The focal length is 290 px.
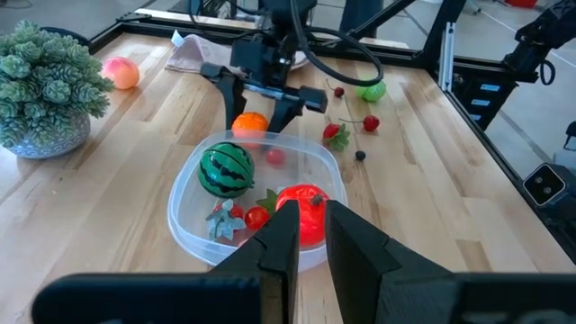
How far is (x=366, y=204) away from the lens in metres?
0.357

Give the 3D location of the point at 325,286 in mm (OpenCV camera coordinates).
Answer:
(33, 115, 274)

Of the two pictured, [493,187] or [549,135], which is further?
[549,135]

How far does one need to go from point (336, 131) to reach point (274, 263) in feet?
1.227

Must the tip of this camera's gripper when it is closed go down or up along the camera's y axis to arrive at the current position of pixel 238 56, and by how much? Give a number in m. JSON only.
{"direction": "up", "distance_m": 0.149}

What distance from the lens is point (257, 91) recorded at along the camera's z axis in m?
0.371

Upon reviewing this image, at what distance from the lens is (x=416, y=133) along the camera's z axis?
0.488 m

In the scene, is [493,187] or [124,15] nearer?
[493,187]

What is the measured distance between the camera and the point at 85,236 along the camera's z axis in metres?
0.286

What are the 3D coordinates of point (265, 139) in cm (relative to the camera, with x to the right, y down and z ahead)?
(-3.3, -3.2, 37.7)

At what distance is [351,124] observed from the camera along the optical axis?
48.8 cm

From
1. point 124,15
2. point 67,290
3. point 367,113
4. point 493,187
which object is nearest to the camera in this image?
point 67,290

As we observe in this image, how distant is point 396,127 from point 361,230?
0.454 meters

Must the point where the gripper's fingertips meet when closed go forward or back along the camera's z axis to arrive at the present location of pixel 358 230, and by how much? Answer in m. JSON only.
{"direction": "back", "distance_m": 0.030}

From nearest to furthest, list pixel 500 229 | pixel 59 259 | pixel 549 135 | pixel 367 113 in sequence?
pixel 59 259, pixel 500 229, pixel 367 113, pixel 549 135

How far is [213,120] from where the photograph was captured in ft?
1.482

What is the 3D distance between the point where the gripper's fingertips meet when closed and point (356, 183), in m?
0.285

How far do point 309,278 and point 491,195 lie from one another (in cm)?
28.9

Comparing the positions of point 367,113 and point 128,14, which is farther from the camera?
point 128,14

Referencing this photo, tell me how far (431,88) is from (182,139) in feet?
1.718

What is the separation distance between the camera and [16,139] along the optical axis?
0.293 m

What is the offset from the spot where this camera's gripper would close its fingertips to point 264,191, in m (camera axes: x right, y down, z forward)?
(-0.042, 0.013, 0.241)

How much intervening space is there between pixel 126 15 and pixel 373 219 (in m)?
0.736

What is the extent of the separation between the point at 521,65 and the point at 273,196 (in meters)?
0.723

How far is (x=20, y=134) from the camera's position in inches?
11.44

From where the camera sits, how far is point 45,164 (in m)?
0.344

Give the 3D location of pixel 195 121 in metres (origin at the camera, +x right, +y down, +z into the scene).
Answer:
(-0.144, -0.066, 0.444)
